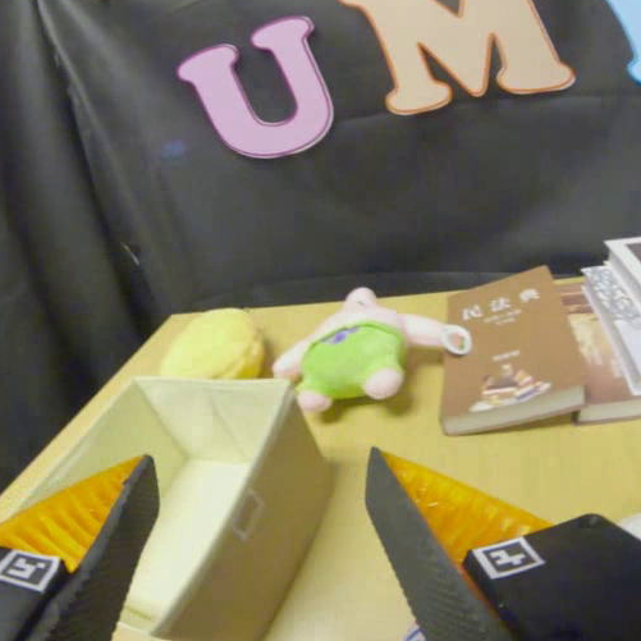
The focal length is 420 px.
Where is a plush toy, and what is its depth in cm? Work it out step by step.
Pixel: (216, 351)
Edges: (170, 344), (262, 344)
Span in the image = 262 - 170 = 92 px
Actual span ≈ 14.0 cm
Depth = focal length * actual span / span in the image = 420 * 14.0 / 92 = 63.9 cm
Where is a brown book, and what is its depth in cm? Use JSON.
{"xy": [512, 387], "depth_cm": 38.1}
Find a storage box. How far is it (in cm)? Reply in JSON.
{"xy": [245, 479], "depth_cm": 25.9}
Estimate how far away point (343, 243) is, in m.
0.890
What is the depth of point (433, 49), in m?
0.578
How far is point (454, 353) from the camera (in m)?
0.490
